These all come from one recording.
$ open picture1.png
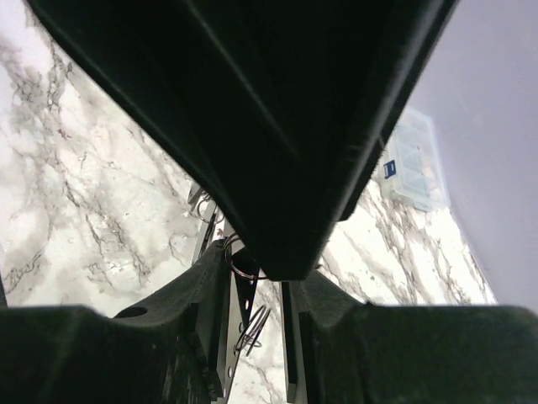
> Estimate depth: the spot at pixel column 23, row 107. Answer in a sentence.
The z-distance from the camera to the spot at pixel column 23, row 107 is 33.7 centimetres.
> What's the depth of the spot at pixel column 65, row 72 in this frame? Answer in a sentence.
The spot at pixel column 65, row 72 sits 37.2 centimetres from the camera.
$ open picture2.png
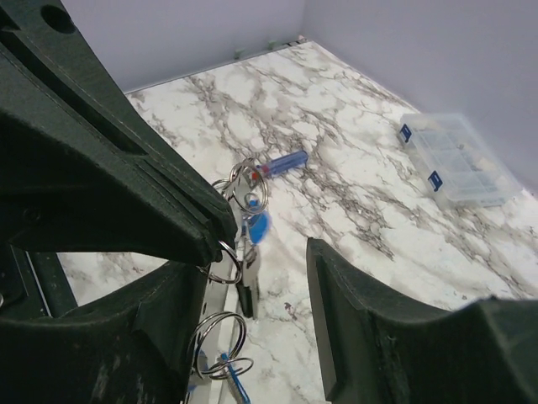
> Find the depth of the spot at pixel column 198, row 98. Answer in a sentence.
From the lens, the spot at pixel column 198, row 98 is about 65.5 centimetres away.
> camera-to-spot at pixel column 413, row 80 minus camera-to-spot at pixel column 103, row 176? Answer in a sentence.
The spot at pixel column 413, row 80 sits deeper in the scene than the spot at pixel column 103, row 176, by 61.3 centimetres.
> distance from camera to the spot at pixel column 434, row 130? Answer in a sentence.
The z-distance from the camera to the spot at pixel column 434, row 130 is 60.1 centimetres.
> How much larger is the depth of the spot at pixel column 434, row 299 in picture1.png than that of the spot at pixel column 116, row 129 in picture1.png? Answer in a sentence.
The spot at pixel column 434, row 299 in picture1.png is more remote from the camera than the spot at pixel column 116, row 129 in picture1.png by 16.5 centimetres.
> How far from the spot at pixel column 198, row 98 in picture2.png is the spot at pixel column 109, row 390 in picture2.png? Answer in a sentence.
The estimated distance from the spot at pixel column 198, row 98 in picture2.png to the spot at pixel column 109, row 390 in picture2.png is 65.1 centimetres.
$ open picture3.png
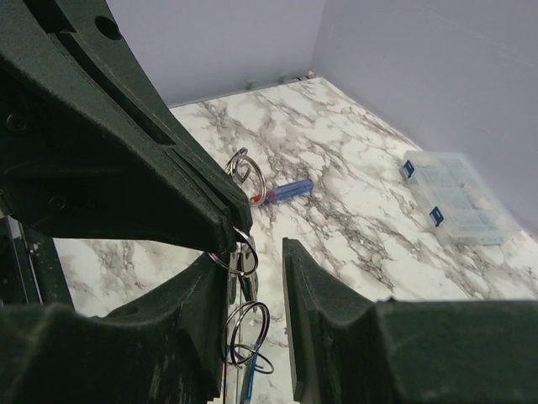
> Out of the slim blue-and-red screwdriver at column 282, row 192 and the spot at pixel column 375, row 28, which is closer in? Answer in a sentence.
Between the slim blue-and-red screwdriver at column 282, row 192 and the spot at pixel column 375, row 28, the one closer to the camera is the slim blue-and-red screwdriver at column 282, row 192.
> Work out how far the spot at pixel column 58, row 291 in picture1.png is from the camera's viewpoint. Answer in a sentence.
Relative to the camera, the spot at pixel column 58, row 291 in picture1.png sits at a depth of 29.7 centimetres.
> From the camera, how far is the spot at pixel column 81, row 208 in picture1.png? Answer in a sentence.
Seen from the camera, the spot at pixel column 81, row 208 in picture1.png lies at a depth of 33.1 centimetres.
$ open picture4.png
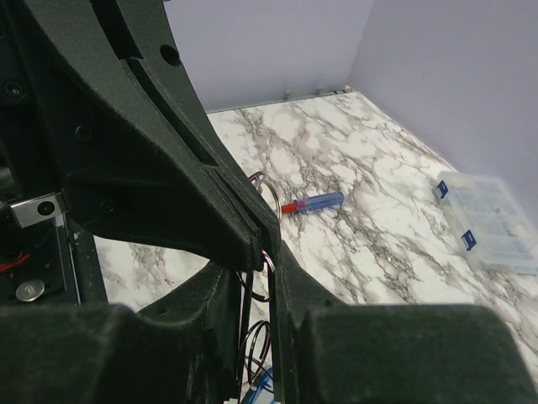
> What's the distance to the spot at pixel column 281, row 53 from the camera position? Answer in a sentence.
The spot at pixel column 281, row 53 sits 77.7 centimetres from the camera.
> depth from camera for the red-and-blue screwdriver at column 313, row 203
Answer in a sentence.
The red-and-blue screwdriver at column 313, row 203 has a depth from the camera of 56.0 centimetres.
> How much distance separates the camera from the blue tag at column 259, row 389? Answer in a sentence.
The blue tag at column 259, row 389 is at a depth of 36.5 centimetres.
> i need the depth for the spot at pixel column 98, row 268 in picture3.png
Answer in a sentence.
The distance from the camera to the spot at pixel column 98, row 268 in picture3.png comes out to 43.3 centimetres.
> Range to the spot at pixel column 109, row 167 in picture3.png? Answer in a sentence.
The depth of the spot at pixel column 109, row 167 in picture3.png is 9.9 centimetres.
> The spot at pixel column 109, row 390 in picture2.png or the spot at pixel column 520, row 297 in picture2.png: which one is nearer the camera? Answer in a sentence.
Between the spot at pixel column 520, row 297 in picture2.png and the spot at pixel column 109, row 390 in picture2.png, the nearer to the camera turns out to be the spot at pixel column 109, row 390 in picture2.png.
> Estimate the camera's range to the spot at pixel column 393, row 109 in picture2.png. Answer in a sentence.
The distance between the lens and the spot at pixel column 393, row 109 in picture2.png is 70.2 centimetres.
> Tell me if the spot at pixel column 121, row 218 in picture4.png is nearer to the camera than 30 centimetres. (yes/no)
Yes.
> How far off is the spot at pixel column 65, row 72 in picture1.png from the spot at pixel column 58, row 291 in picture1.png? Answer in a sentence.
A straight line from the spot at pixel column 58, row 291 in picture1.png to the spot at pixel column 65, row 72 in picture1.png would be 24.5 centimetres long.
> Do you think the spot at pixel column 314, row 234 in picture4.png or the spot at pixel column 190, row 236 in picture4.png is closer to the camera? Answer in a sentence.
Between the spot at pixel column 314, row 234 in picture4.png and the spot at pixel column 190, row 236 in picture4.png, the one more in the foreground is the spot at pixel column 190, row 236 in picture4.png.
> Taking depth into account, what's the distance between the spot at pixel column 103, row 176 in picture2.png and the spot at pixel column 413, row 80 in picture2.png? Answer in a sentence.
Going straight from the spot at pixel column 103, row 176 in picture2.png to the spot at pixel column 413, row 80 in picture2.png covers 74.9 centimetres.
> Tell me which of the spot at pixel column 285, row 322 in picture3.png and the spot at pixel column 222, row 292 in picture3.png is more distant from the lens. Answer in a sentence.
Between the spot at pixel column 285, row 322 in picture3.png and the spot at pixel column 222, row 292 in picture3.png, the more distant from the lens is the spot at pixel column 285, row 322 in picture3.png.
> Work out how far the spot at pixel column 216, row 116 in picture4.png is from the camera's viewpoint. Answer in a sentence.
The depth of the spot at pixel column 216, row 116 in picture4.png is 72.1 centimetres.
